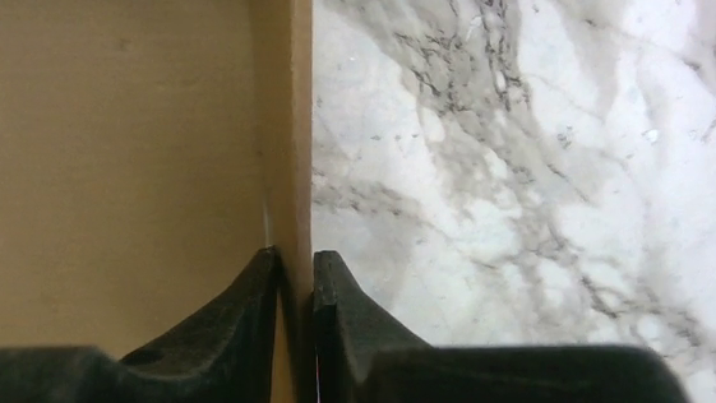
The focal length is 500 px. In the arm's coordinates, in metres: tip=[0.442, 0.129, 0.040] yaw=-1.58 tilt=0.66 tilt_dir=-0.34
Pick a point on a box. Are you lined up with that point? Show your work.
Box: at (110, 37)
Going straight down, the gripper lands at: (281, 234)
Error right in the image ≈ -0.048 m
Error up in the image ≈ 0.063 m
Image right, in the arm's axes = (cos(yaw), sin(yaw)) = (cos(-1.58), sin(-1.58)) = (-0.009, -1.000)
Image up, in the arm's axes = (-sin(yaw), cos(yaw)) = (1.000, -0.009)
Move = error right · image right + error up · image up = -0.048 · (-0.009, -1.000) + 0.063 · (1.000, -0.009) = (0.063, 0.047) m
Goal = tip + move = (0.442, 0.129) + (0.063, 0.047) = (0.505, 0.176) m
Length of the move = √(0.063² + 0.047²) = 0.079 m
Lined up (within 0.02 m)? 0.079 ≥ 0.02, so no
